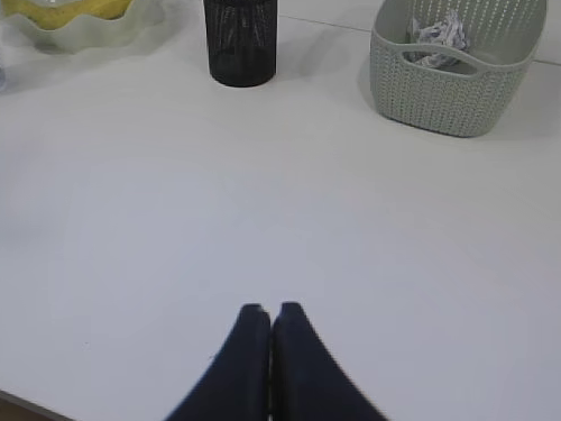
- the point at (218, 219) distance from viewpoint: 47 centimeters
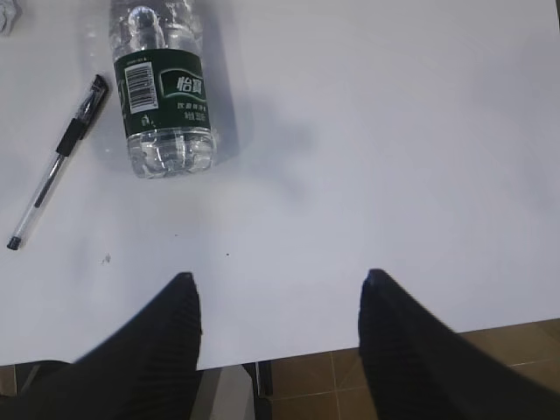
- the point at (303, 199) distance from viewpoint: 35 centimeters
